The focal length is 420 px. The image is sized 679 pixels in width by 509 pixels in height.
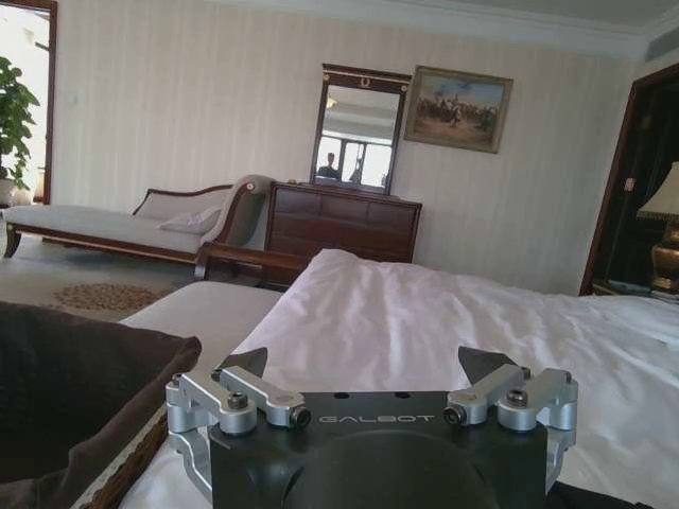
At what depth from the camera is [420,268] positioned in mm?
1676

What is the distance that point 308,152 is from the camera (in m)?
3.586

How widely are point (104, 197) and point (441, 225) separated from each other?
2987 mm

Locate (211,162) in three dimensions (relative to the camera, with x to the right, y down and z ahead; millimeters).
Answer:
(-1124, -848, 3631)

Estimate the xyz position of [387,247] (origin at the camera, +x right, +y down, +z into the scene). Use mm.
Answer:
(356, -98, 3210)

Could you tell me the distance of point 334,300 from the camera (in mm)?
1023

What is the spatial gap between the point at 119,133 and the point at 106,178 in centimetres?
41.5

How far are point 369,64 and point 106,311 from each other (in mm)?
2703

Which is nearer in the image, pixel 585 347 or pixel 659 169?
pixel 585 347

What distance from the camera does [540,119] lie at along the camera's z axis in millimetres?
3447

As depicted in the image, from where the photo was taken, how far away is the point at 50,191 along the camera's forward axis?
3714mm

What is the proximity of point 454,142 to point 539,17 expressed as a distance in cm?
115.9

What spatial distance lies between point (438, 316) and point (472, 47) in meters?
3.142

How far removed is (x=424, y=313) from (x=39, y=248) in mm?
3648

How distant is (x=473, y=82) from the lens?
3428mm

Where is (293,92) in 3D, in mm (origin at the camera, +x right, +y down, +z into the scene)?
(-402, -1410, 3514)

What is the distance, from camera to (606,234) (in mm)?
3412

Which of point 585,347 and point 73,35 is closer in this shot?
point 585,347

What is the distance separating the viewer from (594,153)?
3.454m

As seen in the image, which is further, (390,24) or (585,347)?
(390,24)

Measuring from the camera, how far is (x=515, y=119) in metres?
3.461
